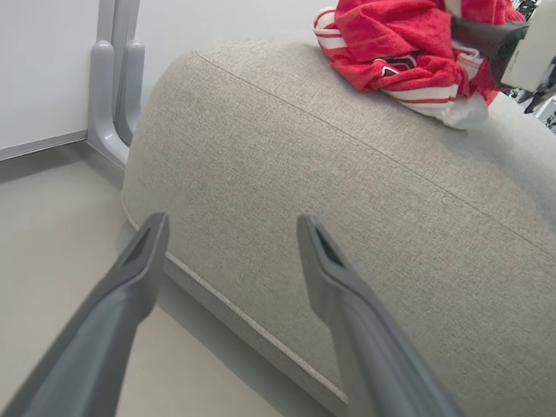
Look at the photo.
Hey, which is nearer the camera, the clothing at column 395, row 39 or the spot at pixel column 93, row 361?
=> The spot at pixel column 93, row 361.
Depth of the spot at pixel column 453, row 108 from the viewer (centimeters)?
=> 28.6 cm.
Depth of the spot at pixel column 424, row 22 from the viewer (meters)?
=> Roughly 0.277 m.
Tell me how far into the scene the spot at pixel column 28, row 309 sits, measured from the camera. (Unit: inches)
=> That's 13.4 in.
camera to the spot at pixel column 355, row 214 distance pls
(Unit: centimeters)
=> Roughly 25.8 cm from the viewpoint.
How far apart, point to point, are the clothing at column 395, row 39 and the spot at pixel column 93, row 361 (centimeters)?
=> Around 30.0 cm.
